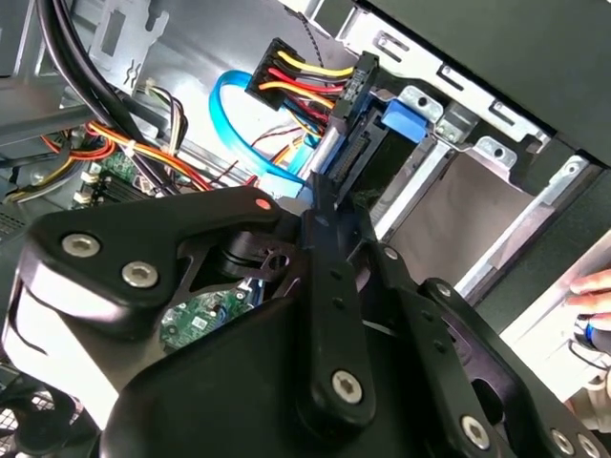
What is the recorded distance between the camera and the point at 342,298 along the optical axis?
0.085 m

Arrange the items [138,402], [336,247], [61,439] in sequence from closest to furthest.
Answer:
[138,402] → [336,247] → [61,439]

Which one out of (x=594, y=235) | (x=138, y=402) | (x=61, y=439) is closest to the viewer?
(x=138, y=402)

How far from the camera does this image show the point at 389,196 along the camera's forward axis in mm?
162

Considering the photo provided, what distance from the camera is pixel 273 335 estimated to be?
0.077 m

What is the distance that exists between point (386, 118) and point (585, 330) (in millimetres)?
325

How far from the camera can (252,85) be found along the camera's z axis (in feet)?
0.493

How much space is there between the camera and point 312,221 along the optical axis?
11.5 cm

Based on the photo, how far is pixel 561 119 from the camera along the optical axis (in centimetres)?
12.4

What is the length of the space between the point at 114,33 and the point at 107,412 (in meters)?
0.239

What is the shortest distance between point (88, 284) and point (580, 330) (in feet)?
1.357

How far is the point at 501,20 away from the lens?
0.114m

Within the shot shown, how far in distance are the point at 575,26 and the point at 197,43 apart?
248mm

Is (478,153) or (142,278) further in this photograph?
(478,153)

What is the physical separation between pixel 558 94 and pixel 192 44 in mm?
252

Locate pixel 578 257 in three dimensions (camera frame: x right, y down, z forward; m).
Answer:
(0.104, 0.012, 0.142)

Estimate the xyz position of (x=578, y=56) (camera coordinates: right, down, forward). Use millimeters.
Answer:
(85, -53, 117)

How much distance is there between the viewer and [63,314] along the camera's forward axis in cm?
6.7

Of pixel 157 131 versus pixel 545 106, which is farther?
pixel 157 131

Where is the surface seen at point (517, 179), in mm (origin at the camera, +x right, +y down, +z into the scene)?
(81, -18, 143)

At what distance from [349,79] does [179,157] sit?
230mm

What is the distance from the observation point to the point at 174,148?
0.816 ft

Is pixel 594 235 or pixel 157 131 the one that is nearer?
pixel 594 235
